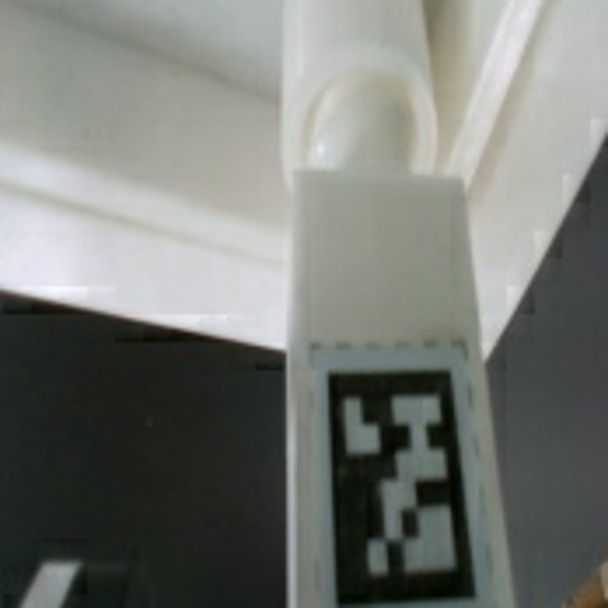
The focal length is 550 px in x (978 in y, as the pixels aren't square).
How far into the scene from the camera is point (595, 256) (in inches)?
6.95

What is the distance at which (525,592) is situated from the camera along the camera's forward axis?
0.313 m

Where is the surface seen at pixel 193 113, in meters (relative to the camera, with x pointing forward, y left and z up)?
(0.133, 0.026, 0.025)

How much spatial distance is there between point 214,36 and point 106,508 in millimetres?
170

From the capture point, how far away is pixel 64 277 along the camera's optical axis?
0.135m

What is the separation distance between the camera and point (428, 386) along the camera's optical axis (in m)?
0.083

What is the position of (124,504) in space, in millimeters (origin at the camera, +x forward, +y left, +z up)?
(262, 83, -52)

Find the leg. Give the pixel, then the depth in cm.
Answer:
(386, 309), 8.6 cm

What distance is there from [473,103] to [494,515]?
54mm

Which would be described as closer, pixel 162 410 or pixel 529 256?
pixel 529 256

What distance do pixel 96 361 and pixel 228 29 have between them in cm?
10.5

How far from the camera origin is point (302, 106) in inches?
4.29

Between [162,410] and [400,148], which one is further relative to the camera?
[162,410]

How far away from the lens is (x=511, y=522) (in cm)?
27.0

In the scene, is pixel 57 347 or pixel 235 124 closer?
pixel 235 124

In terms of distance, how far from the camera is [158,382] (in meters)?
0.214

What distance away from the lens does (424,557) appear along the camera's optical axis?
7.5cm

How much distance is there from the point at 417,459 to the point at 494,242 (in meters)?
0.061

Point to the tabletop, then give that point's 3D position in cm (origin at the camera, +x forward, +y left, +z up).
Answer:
(124,221), at (12.6, 4.0, 1.0)
